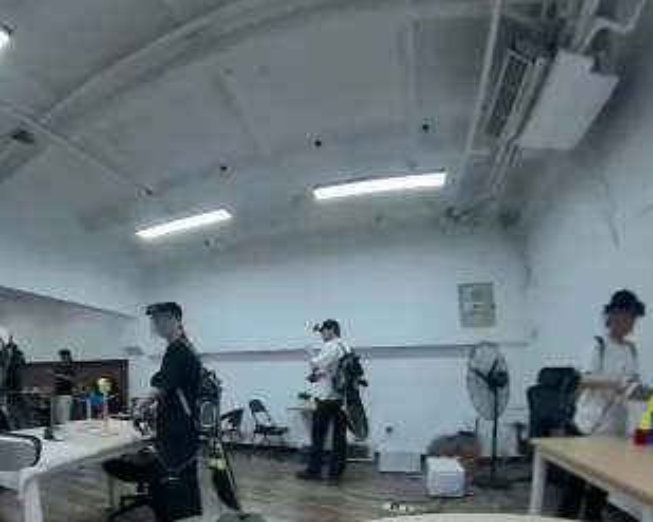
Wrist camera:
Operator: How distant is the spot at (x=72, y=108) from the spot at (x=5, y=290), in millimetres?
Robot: 2194 millimetres
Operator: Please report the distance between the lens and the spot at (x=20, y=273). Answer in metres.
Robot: 2.655 metres
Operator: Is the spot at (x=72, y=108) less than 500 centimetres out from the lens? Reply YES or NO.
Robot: YES
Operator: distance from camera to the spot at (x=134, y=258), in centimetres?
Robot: 464.8 centimetres
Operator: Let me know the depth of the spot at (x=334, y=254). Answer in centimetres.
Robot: 446.5 centimetres
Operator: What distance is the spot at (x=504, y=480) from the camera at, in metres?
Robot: 2.545 metres
